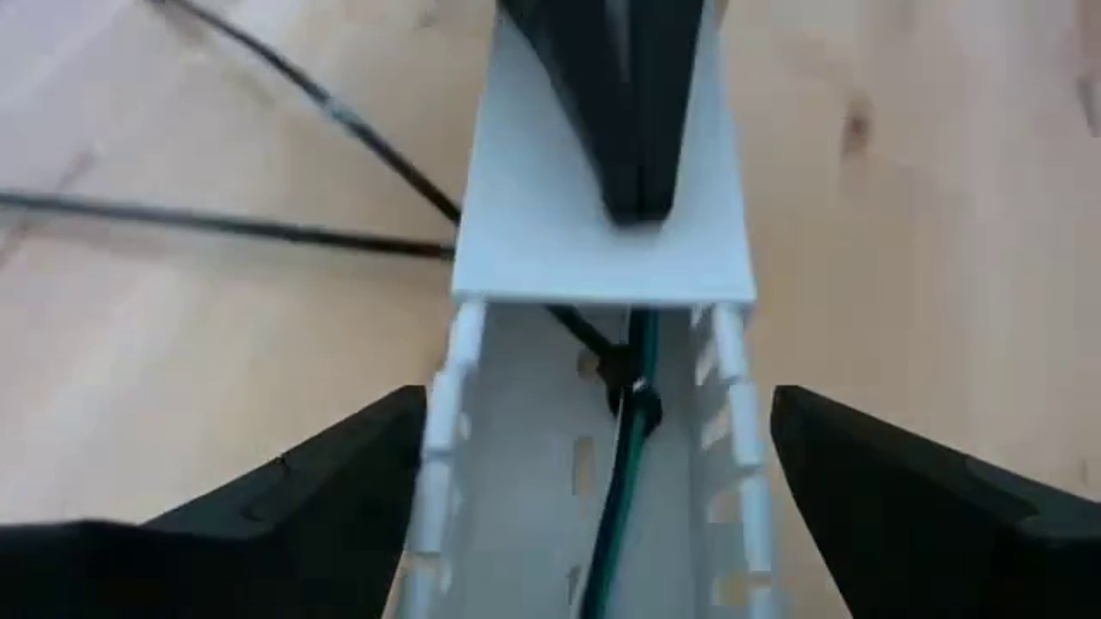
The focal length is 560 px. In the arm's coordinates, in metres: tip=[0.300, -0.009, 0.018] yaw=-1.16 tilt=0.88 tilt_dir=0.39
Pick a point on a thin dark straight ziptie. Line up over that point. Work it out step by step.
Thin dark straight ziptie: at (36, 203)
Going straight down, the gripper lands at: (596, 450)
Gap right in the image: about -0.169 m
Gap up in the image: about 0.077 m
Image right, in the arm's axes = (cos(yaw), sin(yaw)) = (cos(-1.16), sin(-1.16)) = (0.399, -0.917)
Image up, in the arm's axes = (-sin(yaw), cos(yaw)) = (0.917, 0.399)
Move = gap right * image right + gap up * image up = -0.169 * (0.399, -0.917) + 0.077 * (0.917, 0.399) = (0.003, 0.186) m
Goal = tip + move = (0.300, -0.009) + (0.003, 0.186) = (0.303, 0.177) m
Length of the move = sqrt(0.003^2 + 0.186^2) = 0.186 m
Lined up before the move (within 0.02 m)? 0.186 >= 0.02, so no
